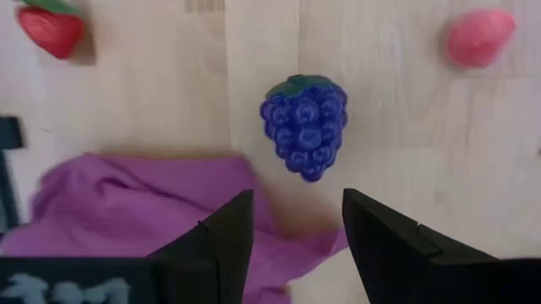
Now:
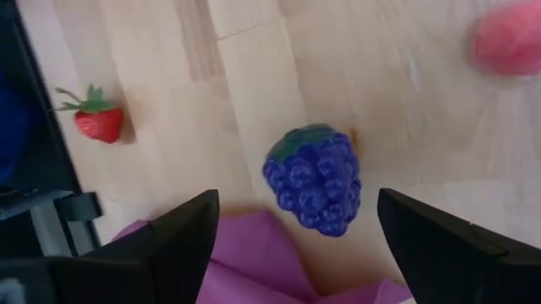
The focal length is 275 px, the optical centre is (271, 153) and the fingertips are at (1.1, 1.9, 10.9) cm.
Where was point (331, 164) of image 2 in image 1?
[332, 108]
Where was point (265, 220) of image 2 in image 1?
[240, 166]
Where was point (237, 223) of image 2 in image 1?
[209, 164]
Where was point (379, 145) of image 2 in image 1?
[356, 109]
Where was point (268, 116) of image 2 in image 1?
[261, 66]
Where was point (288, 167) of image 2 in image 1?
[294, 105]
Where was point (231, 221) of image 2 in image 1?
[201, 161]
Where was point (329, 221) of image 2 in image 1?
[315, 162]
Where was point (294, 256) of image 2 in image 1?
[267, 205]
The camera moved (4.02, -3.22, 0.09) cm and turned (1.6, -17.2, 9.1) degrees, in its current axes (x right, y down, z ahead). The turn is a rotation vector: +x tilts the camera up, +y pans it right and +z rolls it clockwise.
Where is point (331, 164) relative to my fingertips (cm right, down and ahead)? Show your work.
In image 1: (332, 108)
Lens distortion: small
Without the rotation = (332, 108) rotated by (-1.6, 17.2, -9.1) degrees = (418, 94)
Disparity in x = 418 - 331 = 87 px
Pixels from centre = 418 - 271 = 147 px
Depth = (focal length * move right - pixels from centre * move ahead) / disparity = (275 * 4.02 - 147 * 0.09) / 87 = (1105.5 - 13.23) / 87 = 1092.27 / 87 = 12.6 cm
Right of the camera = (x - centre x) * depth / focal length = (331 - 271) * 12.6 / 275 = 2.7 cm
Down from the camera = (y - centre y) * depth / focal length = (164 - 153) * 12.6 / 275 = 0.5 cm
Offset = (right, down, depth) - fingertips = (2.7, 0.5, 12.6) - (1.1, 1.9, 10.9) = (1.6, -1.4, 1.7) cm
Between the fingers? no
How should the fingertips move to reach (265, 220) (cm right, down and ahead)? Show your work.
In image 1: (240, 166)
Lens distortion: small
Without the rotation = (240, 166) rotated by (-1.6, 17.2, -9.1) degrees = (326, 172)
Disparity in x = 326 - 265 = 61 px
Pixels from centre = 326 - 271 = 55 px
Depth = (focal length * move right - pixels from centre * move ahead) / disparity = (275 * 4.02 - 55 * 0.09) / 61 = (1105.5 - 4.95) / 61 = 1100.55 / 61 = 18.0 cm
Right of the camera = (x - centre x) * depth / focal length = (265 - 271) * 18.0 / 275 = -0.4 cm
Down from the camera = (y - centre y) * depth / focal length = (220 - 153) * 18.0 / 275 = 4.4 cm
Offset = (right, down, depth) - fingertips = (-0.4, 4.4, 18.0) - (1.1, 1.9, 10.9) = (-1.5, 2.5, 7.1) cm
Between the fingers? no
